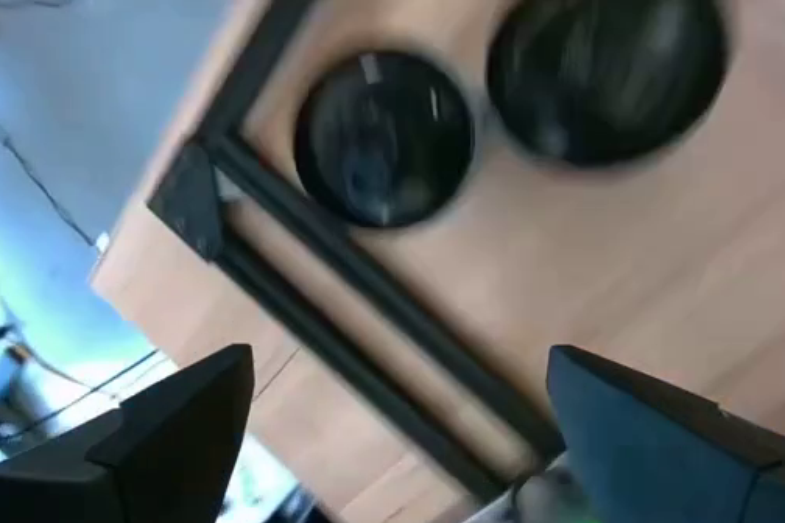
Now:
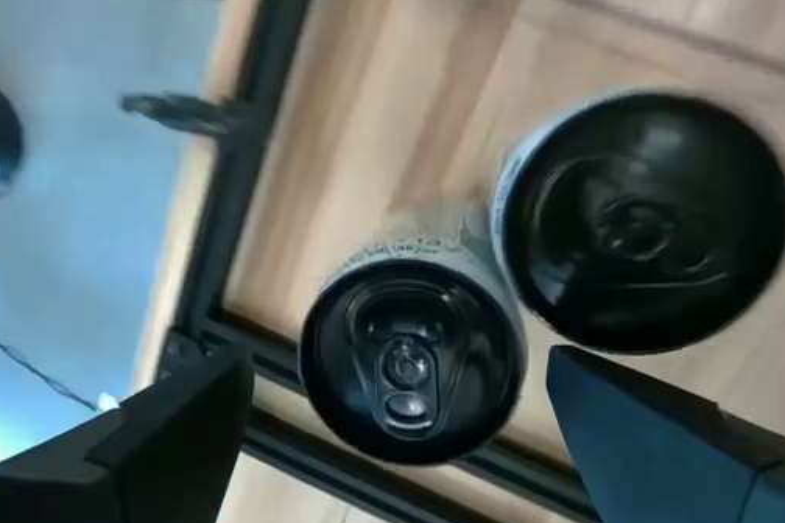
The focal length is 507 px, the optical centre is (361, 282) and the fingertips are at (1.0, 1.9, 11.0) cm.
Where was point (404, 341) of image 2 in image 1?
[389, 119]
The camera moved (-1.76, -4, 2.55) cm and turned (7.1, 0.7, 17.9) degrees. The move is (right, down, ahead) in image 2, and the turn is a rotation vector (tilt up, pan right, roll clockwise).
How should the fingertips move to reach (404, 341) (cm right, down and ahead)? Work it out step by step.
Match in image 1: (389, 119)
Lens distortion: small
With the camera's turn undone = (389, 119) rotated by (-7.1, -0.7, -17.9) degrees = (342, 185)
Shift in y = 185 - 341 = -156 px
Pixels from centre = 185 - 282 = -97 px
Depth = (focal length × move down - pixels from centre × move ahead) / shift = (507 × (-4) - (-97) × 2.55) / (-156) = (-2028 - (-247.35)) / (-156) = -1780.65 / (-156) = 11.4 cm
Right of the camera = (x - centre x) × depth / focal length = (404 - 361) × 11.4 / 507 = 1.0 cm
Down from the camera = (y - centre y) × depth / focal length = (341 - 282) × 11.4 / 507 = 1.3 cm
Offset = (right, down, depth) - fingertips = (1.0, 1.3, 11.4) - (1.0, 1.9, 11.0) = (0.0, -0.6, 0.4) cm
Between the fingers? maybe
